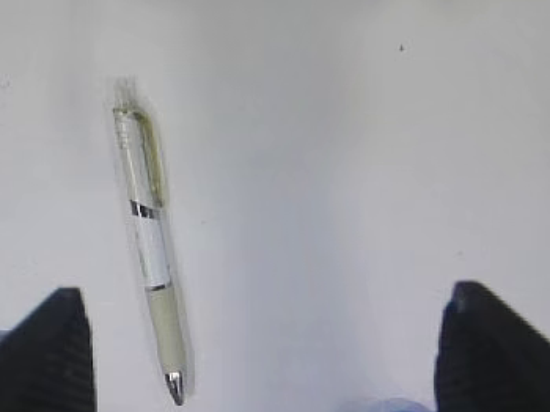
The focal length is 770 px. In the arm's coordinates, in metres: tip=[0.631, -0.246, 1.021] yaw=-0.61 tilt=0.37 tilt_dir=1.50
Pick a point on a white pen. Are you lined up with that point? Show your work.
White pen: pixel (140, 154)
Going straight down, the gripper lands at: (350, 145)
Gap right in the image: about -0.095 m
Gap up in the image: about -0.004 m
Image right, in the arm's axes = (cos(yaw), sin(yaw)) = (cos(-0.61), sin(-0.61)) = (0.820, -0.573)
Image up, in the arm's axes = (-sin(yaw), cos(yaw)) = (0.573, 0.820)
Move = gap right * image right + gap up * image up = -0.095 * (0.820, -0.573) + (-0.004) * (0.573, 0.820) = (-0.080, 0.051) m
New position = tip + move = (0.631, -0.246) + (-0.080, 0.051) = (0.551, -0.195) m
Length of the move = sqrt((-0.080)^2 + 0.051^2) = 0.095 m
Lined up (within 0.02 m)? 0.095 >= 0.02, so no
